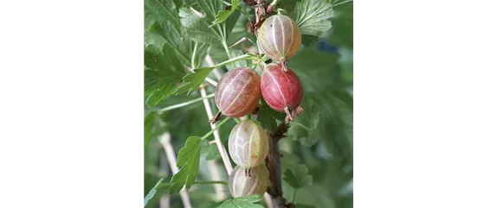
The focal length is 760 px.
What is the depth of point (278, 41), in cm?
27.5
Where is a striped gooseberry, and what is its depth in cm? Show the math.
Location: (281, 90)
Edge pixels: (267, 65), (296, 116)
Apparent span = √((296 − 267)² + (116 − 65)²) = 59 px
Real span ≈ 2.1 cm
Distance from the camera = focal length × real span ÷ apparent span = 760 × 2.1 ÷ 59 = 27.1 cm
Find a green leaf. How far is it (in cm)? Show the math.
Location: (203, 74)
Edge pixels: (174, 92), (251, 54)
Apparent span = √((251 − 174)² + (92 − 54)²) = 86 px
Real span ≈ 3.4 cm
Distance from the camera = focal length × real span ÷ apparent span = 760 × 3.4 ÷ 86 = 30.0 cm
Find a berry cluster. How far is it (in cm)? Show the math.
Location: (249, 96)
Edge pixels: (235, 196), (282, 15)
Apparent span = √((282 − 235)² + (196 − 15)²) = 187 px
Real span ≈ 7.1 cm
Distance from the camera = focal length × real span ÷ apparent span = 760 × 7.1 ÷ 187 = 28.9 cm
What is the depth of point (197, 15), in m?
0.322
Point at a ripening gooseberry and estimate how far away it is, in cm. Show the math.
Location: (238, 91)
Edge pixels: (224, 114), (252, 69)
Apparent span = √((252 − 224)² + (114 − 69)²) = 53 px
Real span ≈ 2.0 cm
Distance from the camera = focal length × real span ÷ apparent span = 760 × 2.0 ÷ 53 = 28.7 cm
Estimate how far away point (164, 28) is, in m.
0.347
